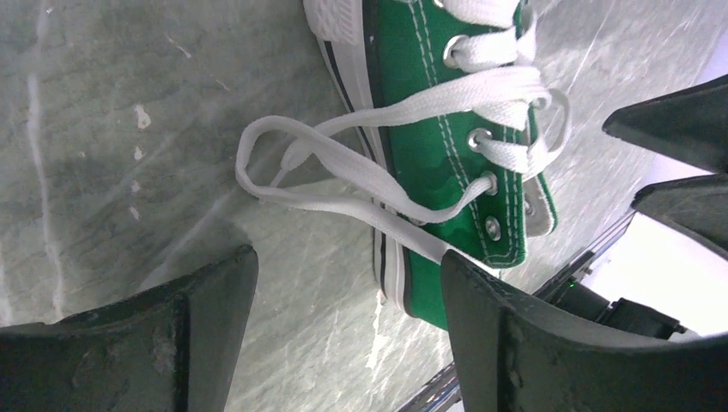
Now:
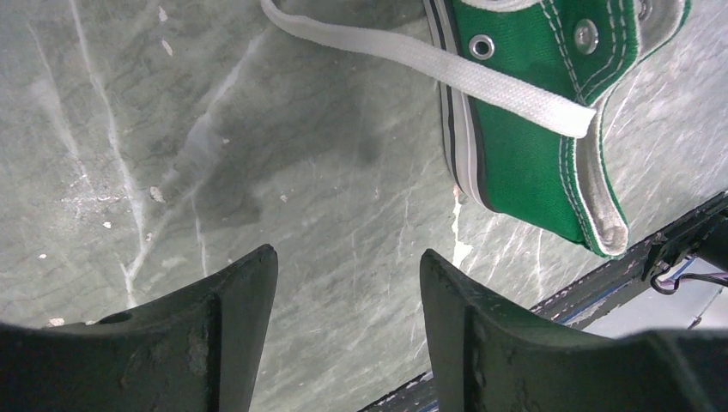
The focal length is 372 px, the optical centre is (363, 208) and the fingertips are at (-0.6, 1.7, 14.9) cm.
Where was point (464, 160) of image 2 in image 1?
[393, 279]
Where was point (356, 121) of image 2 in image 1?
[301, 253]
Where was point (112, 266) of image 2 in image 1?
out of view
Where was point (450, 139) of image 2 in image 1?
[380, 259]
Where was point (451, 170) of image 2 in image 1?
[378, 280]
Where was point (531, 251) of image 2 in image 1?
[435, 331]
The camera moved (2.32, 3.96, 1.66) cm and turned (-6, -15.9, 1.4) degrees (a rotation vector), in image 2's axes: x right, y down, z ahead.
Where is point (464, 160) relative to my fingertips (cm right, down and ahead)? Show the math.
Same point in image 1: (393, 279)
Lens distortion: small
With the camera's turn undone = (393, 279) rotated by (6, 15.9, -1.4) degrees = (502, 240)
Shift in y = 240 - 160 = 80 px
Pixels from centre = 240 - 208 = 32 px
Depth = (focal length * move down - pixels from centre * move ahead) / shift = (372 * 3.96 - 32 * 1.66) / 80 = (1473.12 - 53.12) / 80 = 1420 / 80 = 17.8 cm
Right of the camera = (x - centre x) * depth / focal length = (464 - 363) * 17.8 / 372 = 4.8 cm
Down from the camera = (y - centre y) * depth / focal length = (160 - 208) * 17.8 / 372 = -2.3 cm
From the fingertips = (right, down, depth) - fingertips = (4.8, -2.3, 17.8) - (-0.6, 1.7, 14.9) = (5.4, -4.0, 2.9) cm
Between the fingers? no
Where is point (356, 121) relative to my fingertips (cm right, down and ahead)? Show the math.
Same point in image 1: (301, 253)
Lens distortion: small
With the camera's turn undone = (301, 253) rotated by (6, 15.9, -1.4) degrees = (406, 214)
Shift in y = 214 - 121 = 93 px
Pixels from centre = 214 - 208 = 6 px
Depth = (focal length * move down - pixels from centre * move ahead) / shift = (372 * 3.96 - 6 * 1.66) / 93 = (1473.12 - 9.96) / 93 = 1463.16 / 93 = 15.7 cm
Right of the camera = (x - centre x) * depth / focal length = (356 - 363) * 15.7 / 372 = -0.3 cm
Down from the camera = (y - centre y) * depth / focal length = (121 - 208) * 15.7 / 372 = -3.7 cm
From the fingertips = (right, down, depth) - fingertips = (-0.3, -3.7, 15.7) - (-0.6, 1.7, 14.9) = (0.3, -5.4, 0.8) cm
Between the fingers? no
